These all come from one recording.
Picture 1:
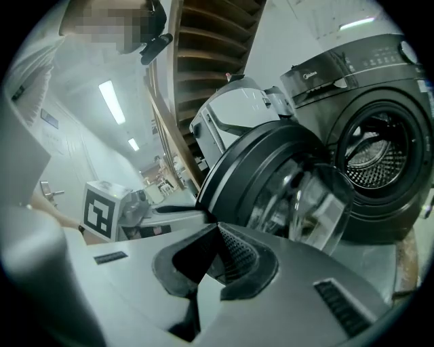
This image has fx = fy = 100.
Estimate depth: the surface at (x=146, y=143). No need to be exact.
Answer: Around 11 feet.
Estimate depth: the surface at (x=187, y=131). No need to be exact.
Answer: Around 5 feet.
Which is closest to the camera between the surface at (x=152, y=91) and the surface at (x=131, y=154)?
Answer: The surface at (x=152, y=91).
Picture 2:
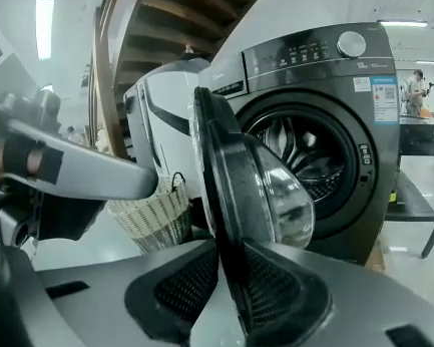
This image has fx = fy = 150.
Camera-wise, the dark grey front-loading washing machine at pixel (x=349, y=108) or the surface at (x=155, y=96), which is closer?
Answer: The dark grey front-loading washing machine at pixel (x=349, y=108).
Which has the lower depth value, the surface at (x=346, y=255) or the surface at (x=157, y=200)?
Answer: The surface at (x=346, y=255).
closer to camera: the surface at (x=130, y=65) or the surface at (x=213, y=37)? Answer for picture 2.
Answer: The surface at (x=130, y=65).
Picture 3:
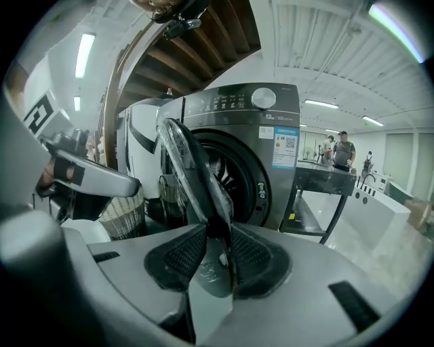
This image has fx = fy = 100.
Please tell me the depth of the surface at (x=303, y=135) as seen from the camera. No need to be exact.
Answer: Around 14 feet.
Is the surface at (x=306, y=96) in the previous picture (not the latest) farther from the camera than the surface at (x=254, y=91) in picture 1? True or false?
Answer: False.
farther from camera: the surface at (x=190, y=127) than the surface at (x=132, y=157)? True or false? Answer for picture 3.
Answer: False.
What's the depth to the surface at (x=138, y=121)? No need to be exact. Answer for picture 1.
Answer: Around 8 feet.
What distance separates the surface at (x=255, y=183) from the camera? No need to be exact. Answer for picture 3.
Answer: Around 1 foot.
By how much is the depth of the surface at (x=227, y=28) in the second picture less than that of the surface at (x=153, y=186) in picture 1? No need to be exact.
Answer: 6 feet.
